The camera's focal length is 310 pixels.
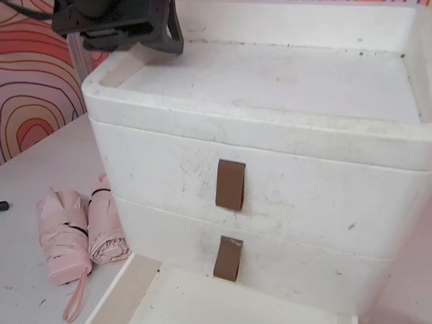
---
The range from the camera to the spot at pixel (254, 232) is 10.5 in.
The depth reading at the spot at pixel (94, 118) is 10.5 in.
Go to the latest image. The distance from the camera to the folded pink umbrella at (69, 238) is 16.8 in.
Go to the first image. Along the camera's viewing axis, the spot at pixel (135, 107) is 9.5 in out.
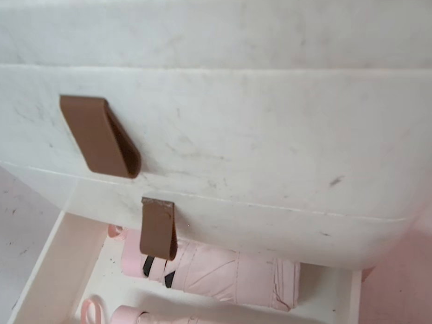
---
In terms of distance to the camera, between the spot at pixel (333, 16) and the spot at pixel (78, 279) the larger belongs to the spot at pixel (78, 279).
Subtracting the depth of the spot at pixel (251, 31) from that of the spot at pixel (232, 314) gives 7.5 in.
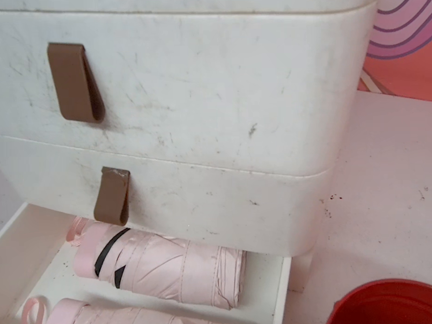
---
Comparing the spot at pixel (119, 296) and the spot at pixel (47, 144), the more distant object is the spot at pixel (119, 296).
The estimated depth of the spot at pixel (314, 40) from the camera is 4.9 in.
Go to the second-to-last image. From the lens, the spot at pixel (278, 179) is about 4.9 in away.
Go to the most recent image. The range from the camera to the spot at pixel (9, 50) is 6.8 in.
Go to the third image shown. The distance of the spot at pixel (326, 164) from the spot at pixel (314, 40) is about 2.5 in.
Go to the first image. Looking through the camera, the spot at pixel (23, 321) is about 14.5 in away.
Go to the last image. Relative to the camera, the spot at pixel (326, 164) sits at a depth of 6.5 in.
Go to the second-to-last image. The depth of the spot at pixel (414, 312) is 9.4 in.
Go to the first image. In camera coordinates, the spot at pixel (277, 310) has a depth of 14.3 in.
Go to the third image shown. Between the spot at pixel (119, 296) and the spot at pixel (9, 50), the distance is 8.4 in.
